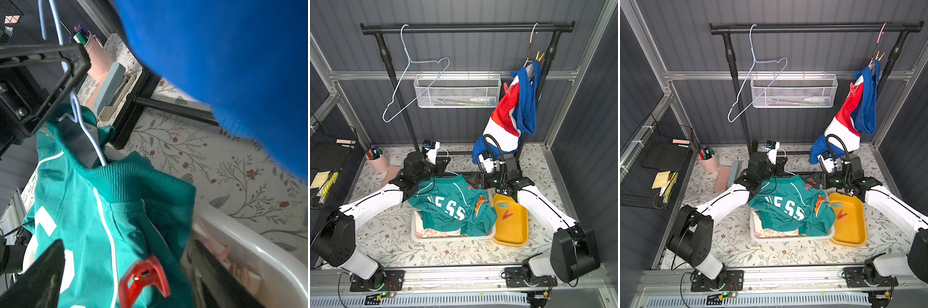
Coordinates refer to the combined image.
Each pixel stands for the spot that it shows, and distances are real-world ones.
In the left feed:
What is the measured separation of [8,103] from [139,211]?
0.13 meters

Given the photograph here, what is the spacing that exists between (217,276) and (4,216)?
0.85 metres

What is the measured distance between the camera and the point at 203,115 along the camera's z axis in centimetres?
30.0

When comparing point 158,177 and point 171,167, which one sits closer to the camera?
point 158,177

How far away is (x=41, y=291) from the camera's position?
0.06 metres

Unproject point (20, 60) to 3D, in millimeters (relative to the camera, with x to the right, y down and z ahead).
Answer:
(-100, -65, 115)

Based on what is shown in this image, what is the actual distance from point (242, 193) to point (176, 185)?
0.16 meters

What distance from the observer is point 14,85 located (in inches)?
4.80

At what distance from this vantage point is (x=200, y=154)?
31.6 cm

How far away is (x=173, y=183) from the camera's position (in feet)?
0.48

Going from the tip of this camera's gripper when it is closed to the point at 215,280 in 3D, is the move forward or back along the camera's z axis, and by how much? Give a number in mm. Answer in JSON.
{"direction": "back", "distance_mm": 24}

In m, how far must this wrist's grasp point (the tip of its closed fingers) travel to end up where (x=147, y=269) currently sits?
0.04

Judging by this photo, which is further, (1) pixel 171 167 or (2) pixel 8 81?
(1) pixel 171 167

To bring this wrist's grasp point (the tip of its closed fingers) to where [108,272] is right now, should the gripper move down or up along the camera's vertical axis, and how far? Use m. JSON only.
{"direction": "down", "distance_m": 0.056}

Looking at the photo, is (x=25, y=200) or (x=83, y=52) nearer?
(x=83, y=52)

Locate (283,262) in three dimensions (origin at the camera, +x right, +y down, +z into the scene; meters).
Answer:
(0.093, 0.074, 0.145)

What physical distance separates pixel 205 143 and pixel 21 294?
302 mm

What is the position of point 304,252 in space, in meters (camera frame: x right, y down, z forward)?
(0.163, 0.102, 0.220)

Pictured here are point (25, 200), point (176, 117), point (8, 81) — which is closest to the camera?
point (8, 81)

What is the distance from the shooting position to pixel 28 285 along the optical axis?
5.8 cm

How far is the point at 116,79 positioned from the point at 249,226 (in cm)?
40.7

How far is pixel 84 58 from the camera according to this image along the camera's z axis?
0.12 m

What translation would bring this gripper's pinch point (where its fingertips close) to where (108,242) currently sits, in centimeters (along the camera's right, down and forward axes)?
(-3.2, 3.3, 7.3)

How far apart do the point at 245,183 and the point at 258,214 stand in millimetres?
41

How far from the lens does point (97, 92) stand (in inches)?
19.83

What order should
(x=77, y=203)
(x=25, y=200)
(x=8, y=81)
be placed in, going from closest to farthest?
(x=8, y=81) < (x=77, y=203) < (x=25, y=200)

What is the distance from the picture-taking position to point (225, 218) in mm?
173
